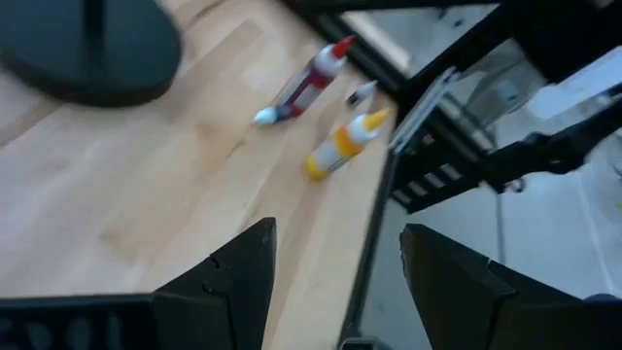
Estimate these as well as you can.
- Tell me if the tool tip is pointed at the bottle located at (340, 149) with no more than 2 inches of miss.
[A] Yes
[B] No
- A
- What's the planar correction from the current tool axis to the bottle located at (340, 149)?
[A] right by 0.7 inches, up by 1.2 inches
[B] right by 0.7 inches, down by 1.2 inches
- B
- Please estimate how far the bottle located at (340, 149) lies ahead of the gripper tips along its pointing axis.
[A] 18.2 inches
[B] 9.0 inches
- B
